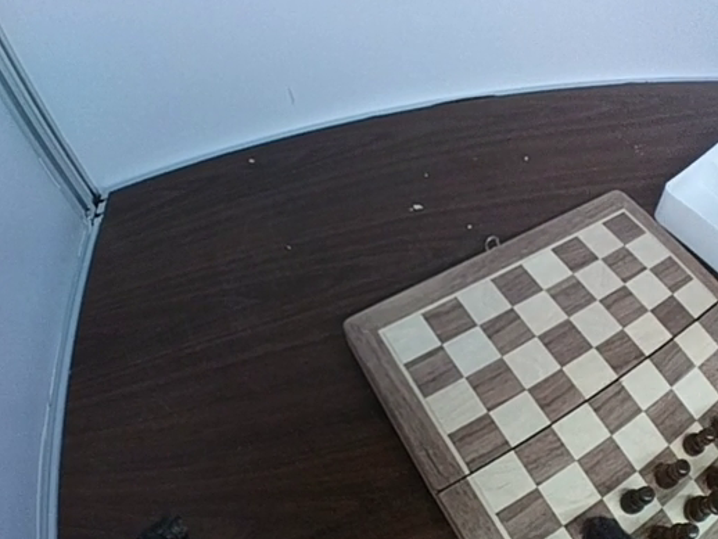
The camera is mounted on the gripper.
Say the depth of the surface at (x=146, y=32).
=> 448 millimetres
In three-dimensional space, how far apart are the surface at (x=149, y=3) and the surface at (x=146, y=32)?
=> 35 millimetres
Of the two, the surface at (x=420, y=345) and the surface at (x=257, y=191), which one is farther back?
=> The surface at (x=257, y=191)
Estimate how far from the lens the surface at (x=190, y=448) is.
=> 320 millimetres
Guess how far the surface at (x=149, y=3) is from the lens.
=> 424 millimetres
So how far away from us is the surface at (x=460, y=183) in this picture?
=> 458 millimetres
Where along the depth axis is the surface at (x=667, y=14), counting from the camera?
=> 509 millimetres
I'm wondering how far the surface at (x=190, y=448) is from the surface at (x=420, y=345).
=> 189 millimetres
